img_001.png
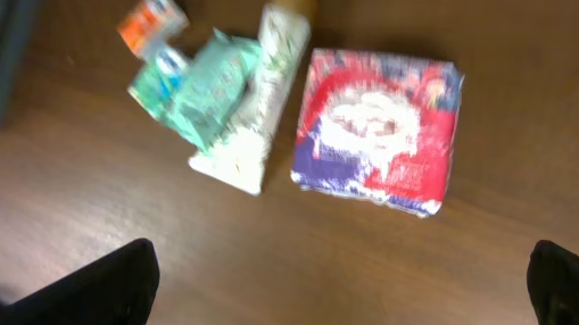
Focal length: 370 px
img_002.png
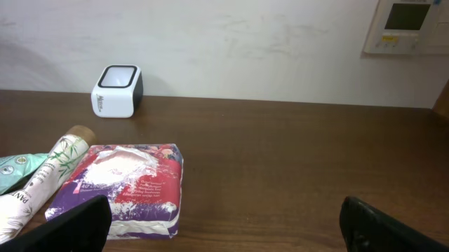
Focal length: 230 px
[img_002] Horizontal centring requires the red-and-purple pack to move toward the right.
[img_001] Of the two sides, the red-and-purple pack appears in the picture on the right.
